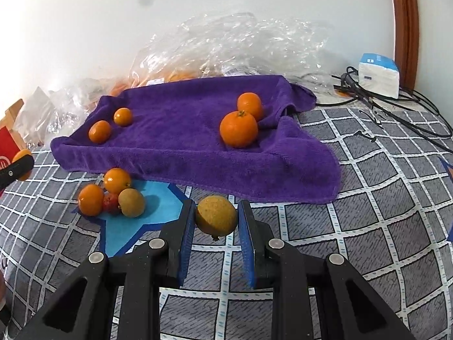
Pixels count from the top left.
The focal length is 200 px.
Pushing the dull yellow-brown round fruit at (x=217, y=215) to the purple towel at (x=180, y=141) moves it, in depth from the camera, farther
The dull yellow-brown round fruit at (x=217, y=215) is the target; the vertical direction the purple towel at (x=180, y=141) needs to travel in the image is down.
